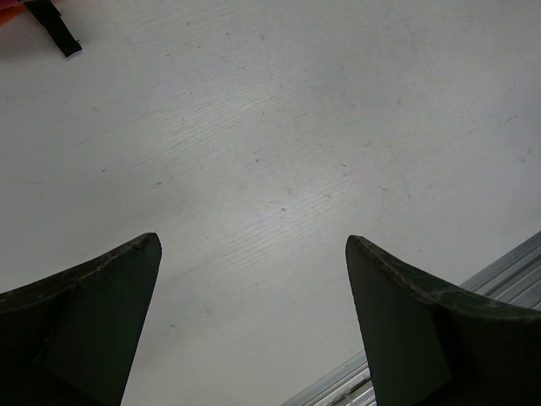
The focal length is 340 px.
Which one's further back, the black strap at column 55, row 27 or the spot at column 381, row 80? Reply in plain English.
It's the spot at column 381, row 80.
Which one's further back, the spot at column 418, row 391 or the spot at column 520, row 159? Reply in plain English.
It's the spot at column 520, row 159.
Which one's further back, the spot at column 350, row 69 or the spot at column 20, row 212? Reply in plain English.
It's the spot at column 350, row 69.
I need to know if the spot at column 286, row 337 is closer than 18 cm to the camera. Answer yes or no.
No.
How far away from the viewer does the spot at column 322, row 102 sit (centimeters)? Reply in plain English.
35.0 cm, roughly.
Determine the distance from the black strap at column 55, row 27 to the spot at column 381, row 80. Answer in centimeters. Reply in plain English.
Estimated: 30.8 cm.
